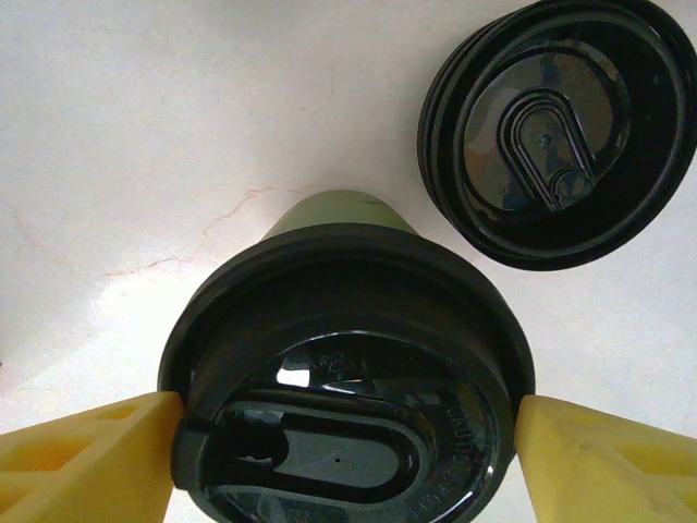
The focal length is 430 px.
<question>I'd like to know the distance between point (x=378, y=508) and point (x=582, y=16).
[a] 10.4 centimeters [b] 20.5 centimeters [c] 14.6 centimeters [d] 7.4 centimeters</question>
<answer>c</answer>
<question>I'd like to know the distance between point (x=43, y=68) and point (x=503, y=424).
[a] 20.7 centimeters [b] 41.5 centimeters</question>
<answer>a</answer>
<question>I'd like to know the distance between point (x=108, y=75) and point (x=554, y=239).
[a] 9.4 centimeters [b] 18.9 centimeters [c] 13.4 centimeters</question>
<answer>b</answer>
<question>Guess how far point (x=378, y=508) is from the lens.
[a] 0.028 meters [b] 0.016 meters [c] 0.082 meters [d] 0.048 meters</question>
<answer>c</answer>
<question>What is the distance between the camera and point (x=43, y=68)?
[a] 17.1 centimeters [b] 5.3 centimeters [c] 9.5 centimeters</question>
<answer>a</answer>
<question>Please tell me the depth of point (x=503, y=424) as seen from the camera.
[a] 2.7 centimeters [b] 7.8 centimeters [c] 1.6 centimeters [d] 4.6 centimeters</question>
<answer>b</answer>
